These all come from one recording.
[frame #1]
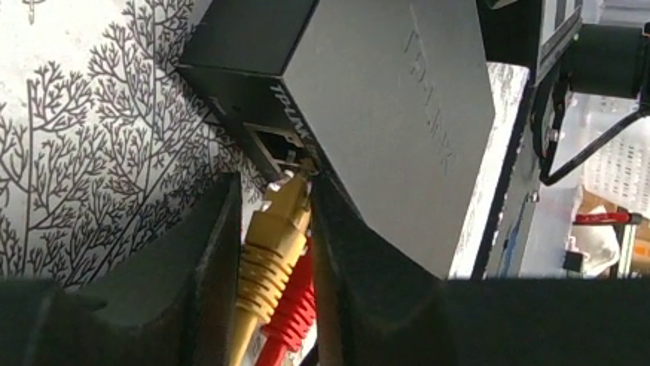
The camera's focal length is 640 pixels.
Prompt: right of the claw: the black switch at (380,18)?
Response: yes

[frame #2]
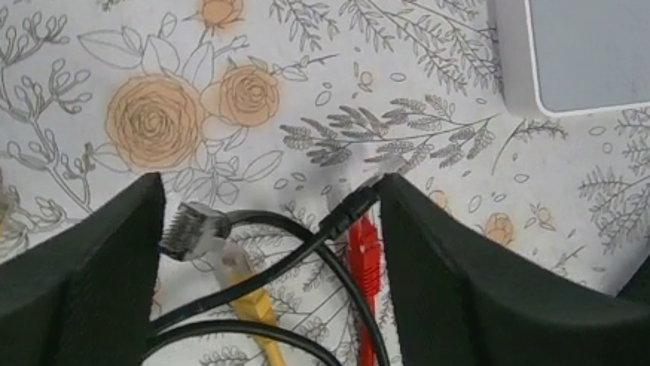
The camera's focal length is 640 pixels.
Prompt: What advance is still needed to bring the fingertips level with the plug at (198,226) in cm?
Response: For the fingertips to be even with the plug at (198,226), the arm must advance 4.6 cm.

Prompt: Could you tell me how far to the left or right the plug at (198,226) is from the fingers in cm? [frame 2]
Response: The TCP must translate sideways to align with the plug at (198,226), by 3.3 cm to the left.

